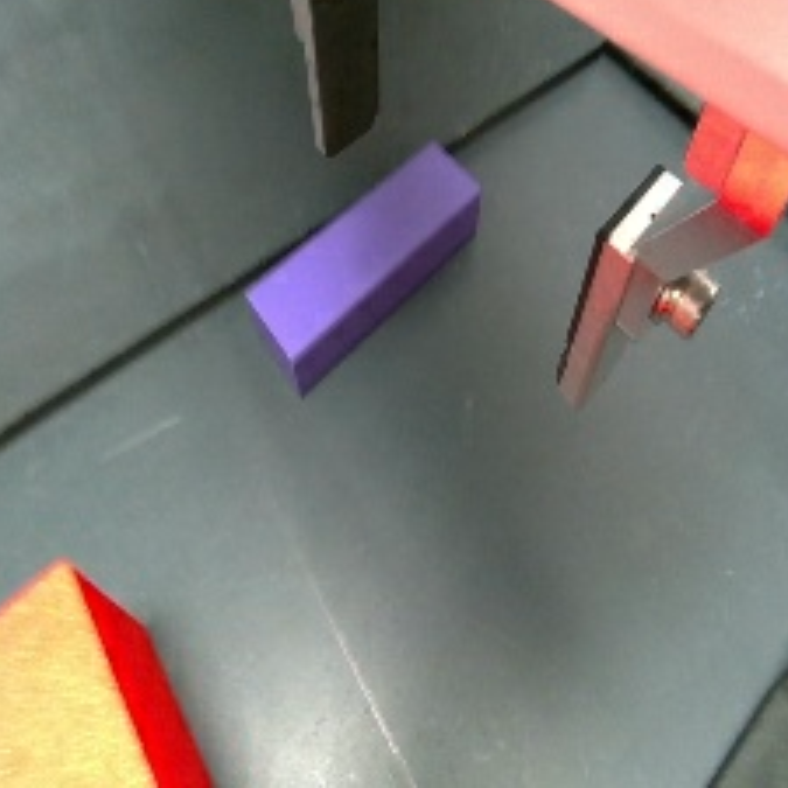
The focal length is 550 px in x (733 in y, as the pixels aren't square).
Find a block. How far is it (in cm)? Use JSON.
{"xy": [327, 299], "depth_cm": 21.0}
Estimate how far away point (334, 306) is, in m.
0.209
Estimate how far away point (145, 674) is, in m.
0.150
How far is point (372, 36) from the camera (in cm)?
15.0
